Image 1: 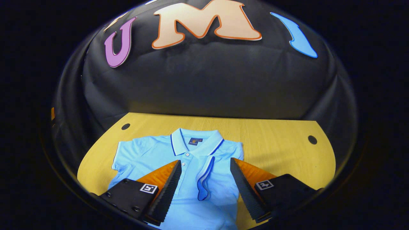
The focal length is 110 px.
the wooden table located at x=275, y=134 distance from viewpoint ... 29.3 cm
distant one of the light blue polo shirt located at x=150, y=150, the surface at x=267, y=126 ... the surface at x=267, y=126
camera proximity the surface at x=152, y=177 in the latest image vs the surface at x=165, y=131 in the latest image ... the surface at x=152, y=177 in the latest image
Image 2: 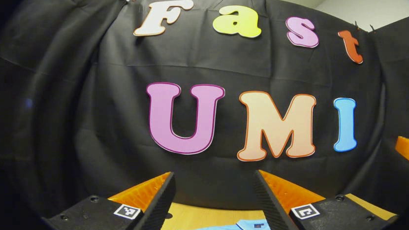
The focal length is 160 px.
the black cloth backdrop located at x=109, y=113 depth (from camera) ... 61.7 cm
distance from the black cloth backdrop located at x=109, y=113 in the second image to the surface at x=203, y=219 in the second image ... 65.2 cm
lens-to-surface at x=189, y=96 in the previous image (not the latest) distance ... 37.0 cm
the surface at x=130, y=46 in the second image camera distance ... 65.2 cm
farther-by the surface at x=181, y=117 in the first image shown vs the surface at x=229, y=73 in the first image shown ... 14.3 cm
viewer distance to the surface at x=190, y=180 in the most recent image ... 58.7 cm
